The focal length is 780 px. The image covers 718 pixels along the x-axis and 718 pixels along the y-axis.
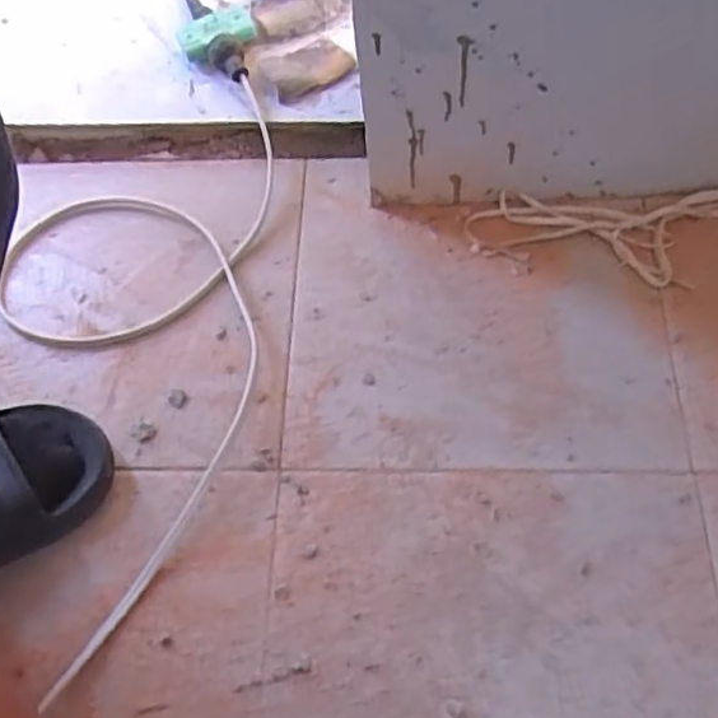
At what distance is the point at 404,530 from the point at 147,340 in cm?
26.3

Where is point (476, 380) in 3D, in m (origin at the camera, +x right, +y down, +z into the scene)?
(0.092, 0.016, 0.611)

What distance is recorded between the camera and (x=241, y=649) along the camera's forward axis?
1.745ft

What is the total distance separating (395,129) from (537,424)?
0.256 metres

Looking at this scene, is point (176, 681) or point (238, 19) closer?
point (176, 681)

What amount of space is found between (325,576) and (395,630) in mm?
60

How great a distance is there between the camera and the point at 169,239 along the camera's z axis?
0.700 meters

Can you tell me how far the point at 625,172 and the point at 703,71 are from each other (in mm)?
108

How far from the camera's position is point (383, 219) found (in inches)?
27.29

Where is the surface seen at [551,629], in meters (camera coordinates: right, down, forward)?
(0.127, 0.177, 0.522)

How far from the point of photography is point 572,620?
525 millimetres

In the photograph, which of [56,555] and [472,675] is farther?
[56,555]

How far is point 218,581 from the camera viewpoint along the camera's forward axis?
553mm

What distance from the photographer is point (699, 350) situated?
0.614m

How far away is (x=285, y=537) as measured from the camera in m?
0.564

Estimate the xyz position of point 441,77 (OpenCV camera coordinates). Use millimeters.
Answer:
(60, -207, 559)

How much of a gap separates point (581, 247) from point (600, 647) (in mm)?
321

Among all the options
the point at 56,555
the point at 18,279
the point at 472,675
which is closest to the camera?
the point at 472,675

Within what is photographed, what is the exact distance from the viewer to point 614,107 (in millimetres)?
599

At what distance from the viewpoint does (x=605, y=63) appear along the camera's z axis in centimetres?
56.0

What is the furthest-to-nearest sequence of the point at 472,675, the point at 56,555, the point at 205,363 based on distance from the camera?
the point at 205,363 > the point at 56,555 > the point at 472,675

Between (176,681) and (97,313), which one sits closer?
(176,681)

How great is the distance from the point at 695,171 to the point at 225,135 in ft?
1.410
